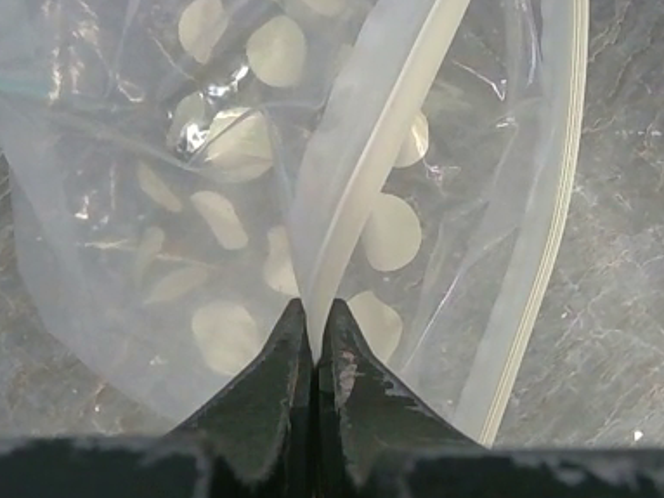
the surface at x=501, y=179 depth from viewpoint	32.0 centimeters
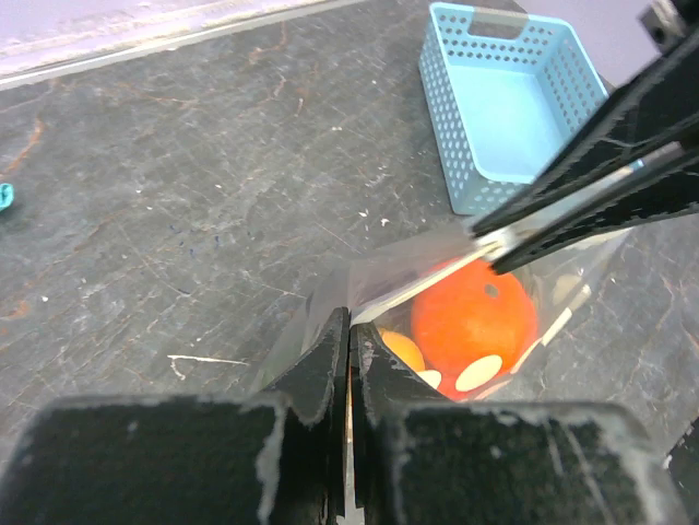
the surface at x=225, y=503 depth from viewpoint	2.9 centimeters
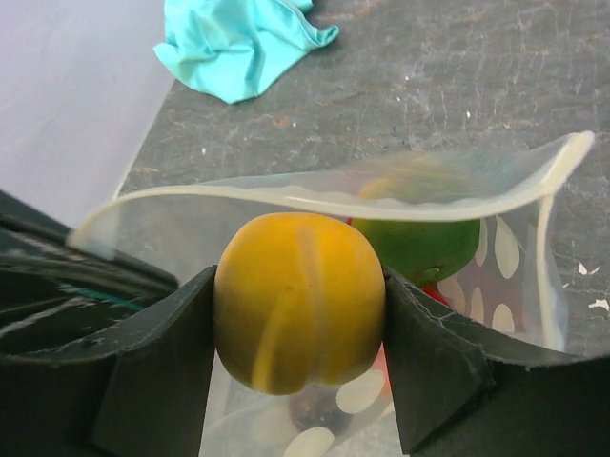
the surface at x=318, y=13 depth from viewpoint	47.2 centimeters
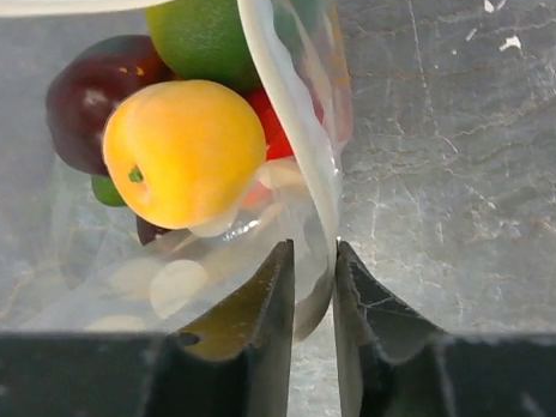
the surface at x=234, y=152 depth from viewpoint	17.9 centimeters
